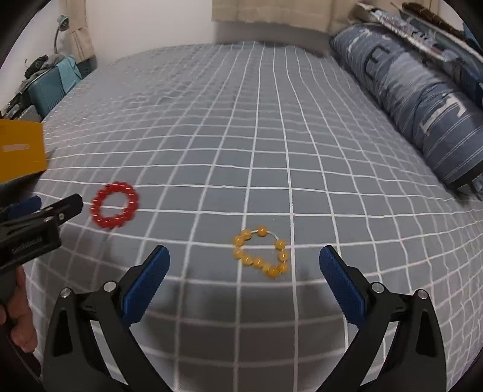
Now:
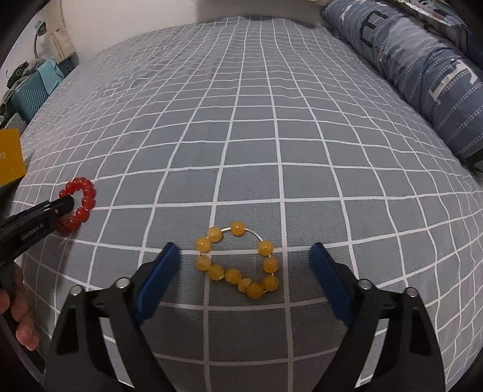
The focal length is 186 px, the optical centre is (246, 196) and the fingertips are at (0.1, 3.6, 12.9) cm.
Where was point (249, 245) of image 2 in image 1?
[269, 243]
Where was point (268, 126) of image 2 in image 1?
[281, 157]
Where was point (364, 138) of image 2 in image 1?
[355, 170]
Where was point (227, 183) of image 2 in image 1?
[253, 200]
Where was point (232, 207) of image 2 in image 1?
[258, 217]
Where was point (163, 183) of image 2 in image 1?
[204, 197]
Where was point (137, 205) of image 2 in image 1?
[182, 211]
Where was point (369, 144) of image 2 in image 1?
[358, 175]
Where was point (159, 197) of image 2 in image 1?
[201, 206]
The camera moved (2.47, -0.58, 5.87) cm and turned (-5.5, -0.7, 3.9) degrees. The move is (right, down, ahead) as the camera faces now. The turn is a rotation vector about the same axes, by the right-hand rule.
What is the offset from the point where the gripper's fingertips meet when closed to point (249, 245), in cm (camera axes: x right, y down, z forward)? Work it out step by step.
In image 1: (269, 243)
Lens distortion: small
With the camera's turn undone = (269, 243) rotated by (5.5, 0.7, -3.9) degrees = (273, 223)
Shift in x = 273 − 249 = 24 px
Pixels from centre = 273 − 246 = 27 px
Depth = (focal length × move right − pixels from centre × move ahead) / shift = (186 × 2.47 − 27 × 5.87) / 24 = (459.42 − 158.49) / 24 = 300.93 / 24 = 12.5 cm
Right of the camera = (x − centre x) × depth / focal length = (249 − 246) × 12.5 / 186 = 0.2 cm
Down from the camera = (y − centre y) × depth / focal length = (245 − 196) × 12.5 / 186 = 3.3 cm
Offset = (right, down, depth) − fingertips = (0.2, 3.3, 12.5) − (0.1, 3.6, 12.9) = (0.1, -0.3, -0.4) cm
Between the fingers? yes
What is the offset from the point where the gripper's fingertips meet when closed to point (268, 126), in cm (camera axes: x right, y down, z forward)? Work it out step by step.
In image 1: (281, 157)
Lens distortion: small
With the camera's turn undone = (281, 157) rotated by (5.5, 0.7, -3.9) degrees = (281, 135)
Shift in x = 281 − 268 = 13 px
Pixels from centre = 281 − 246 = 35 px
Depth = (focal length × move right − pixels from centre × move ahead) / shift = (186 × 2.47 − 35 × 5.87) / 13 = (459.42 − 205.45) / 13 = 253.97 / 13 = 19.5 cm
Right of the camera ≈ 2.4 cm
Down from the camera ≈ -7.7 cm
Offset = (right, down, depth) − fingertips = (2.4, -7.7, 19.5) − (0.1, 3.6, 12.9) = (2.3, -11.3, 6.6) cm
Between the fingers? no
